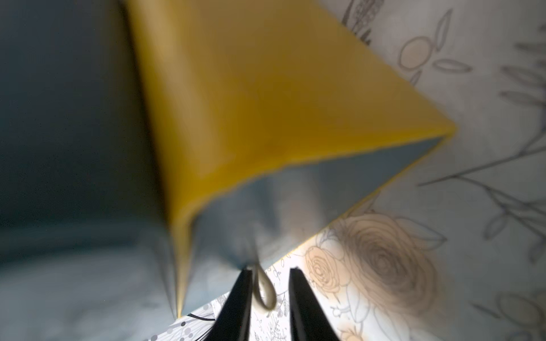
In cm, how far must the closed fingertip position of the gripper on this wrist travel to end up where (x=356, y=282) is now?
4.3

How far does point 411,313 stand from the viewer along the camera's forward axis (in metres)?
0.077

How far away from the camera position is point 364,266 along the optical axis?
0.299ft

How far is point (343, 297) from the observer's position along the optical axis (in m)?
0.105

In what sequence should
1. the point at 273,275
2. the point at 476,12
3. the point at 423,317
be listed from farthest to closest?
the point at 273,275
the point at 423,317
the point at 476,12

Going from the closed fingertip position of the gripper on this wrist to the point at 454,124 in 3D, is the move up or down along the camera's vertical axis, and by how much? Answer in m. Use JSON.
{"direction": "up", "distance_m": 0.064}

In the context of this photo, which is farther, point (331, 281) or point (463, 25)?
point (331, 281)

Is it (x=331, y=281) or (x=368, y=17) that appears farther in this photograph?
(x=331, y=281)

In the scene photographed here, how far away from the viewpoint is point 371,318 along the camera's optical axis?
9.3cm

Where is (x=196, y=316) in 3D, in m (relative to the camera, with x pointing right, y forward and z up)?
(-0.192, 0.498, -0.357)

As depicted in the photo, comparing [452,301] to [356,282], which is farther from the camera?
[356,282]

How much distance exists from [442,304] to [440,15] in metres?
0.089

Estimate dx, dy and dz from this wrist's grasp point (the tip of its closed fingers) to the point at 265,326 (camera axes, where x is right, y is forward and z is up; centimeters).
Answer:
(-0.5, 10.8, -10.4)

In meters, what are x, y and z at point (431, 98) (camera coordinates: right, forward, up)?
(0.052, 0.061, 0.022)

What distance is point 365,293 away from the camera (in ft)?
0.306

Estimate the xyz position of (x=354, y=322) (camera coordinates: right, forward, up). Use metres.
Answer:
(0.045, 0.102, -0.076)

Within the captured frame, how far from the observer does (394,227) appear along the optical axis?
7.7cm

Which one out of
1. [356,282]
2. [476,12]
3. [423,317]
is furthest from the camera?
[356,282]

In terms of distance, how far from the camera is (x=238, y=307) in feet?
0.224

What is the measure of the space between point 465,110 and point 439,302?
6.2cm

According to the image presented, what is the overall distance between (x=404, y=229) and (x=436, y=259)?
0.041ft

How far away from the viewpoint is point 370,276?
90 mm

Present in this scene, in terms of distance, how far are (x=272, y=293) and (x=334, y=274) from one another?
0.121 feet

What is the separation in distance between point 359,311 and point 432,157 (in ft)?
0.262

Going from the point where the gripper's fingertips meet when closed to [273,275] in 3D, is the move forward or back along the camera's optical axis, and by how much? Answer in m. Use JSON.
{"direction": "forward", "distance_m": 0.075}

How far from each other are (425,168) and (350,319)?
0.281ft

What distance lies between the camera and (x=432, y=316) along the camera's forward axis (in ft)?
0.231
